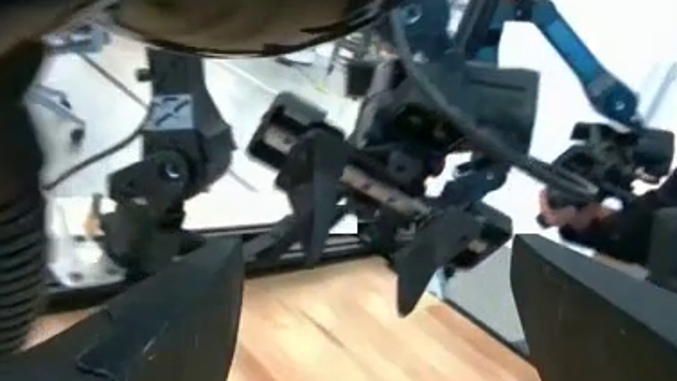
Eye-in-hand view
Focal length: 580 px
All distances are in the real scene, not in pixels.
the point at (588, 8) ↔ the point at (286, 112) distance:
324cm
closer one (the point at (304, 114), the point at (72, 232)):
The point at (304, 114)
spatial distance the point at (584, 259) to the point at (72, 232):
50cm
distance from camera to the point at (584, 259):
9cm
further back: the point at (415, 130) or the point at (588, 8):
The point at (588, 8)
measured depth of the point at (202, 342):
8cm
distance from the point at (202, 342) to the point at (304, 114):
28cm
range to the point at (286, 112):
35cm
